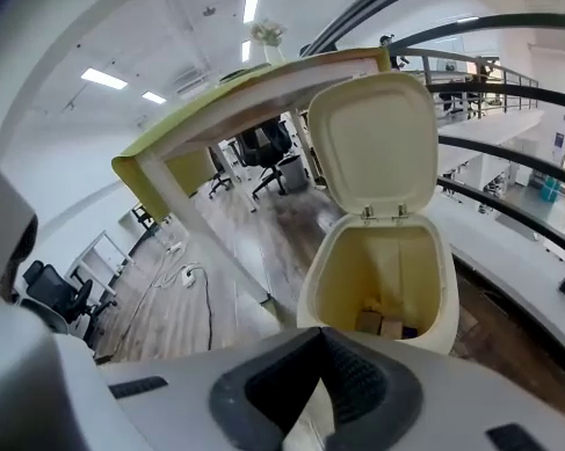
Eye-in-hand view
Depth of the spot at pixel (169, 144) from the viewer?
42.5 cm
Give the pixel coordinates of any bin.
(381, 271)
please estimate depth for the spot at pixel (262, 189)
221.8 cm
